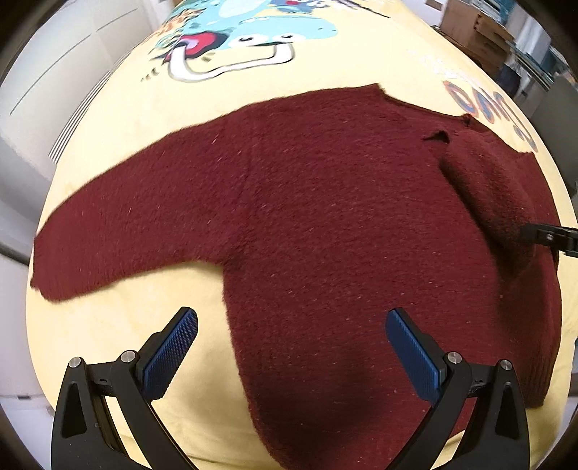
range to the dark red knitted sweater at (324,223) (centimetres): 17.2
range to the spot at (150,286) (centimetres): 16.8
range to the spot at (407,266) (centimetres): 16.3
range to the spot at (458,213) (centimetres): 17.4
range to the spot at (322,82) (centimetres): 26.2
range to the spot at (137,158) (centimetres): 20.0
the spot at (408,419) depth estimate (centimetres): 12.7
